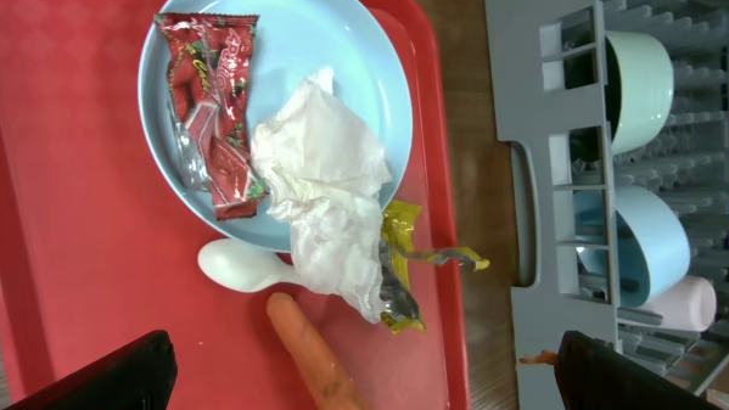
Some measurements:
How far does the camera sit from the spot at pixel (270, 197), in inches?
~9.3 in.
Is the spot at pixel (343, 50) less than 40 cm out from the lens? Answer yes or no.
Yes.
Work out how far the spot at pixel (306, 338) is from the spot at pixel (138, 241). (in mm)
~119 mm.
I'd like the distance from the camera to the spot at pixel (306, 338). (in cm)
~26.1 cm.
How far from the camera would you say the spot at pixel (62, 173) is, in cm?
~20.7 cm.
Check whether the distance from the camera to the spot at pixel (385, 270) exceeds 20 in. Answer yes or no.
No.
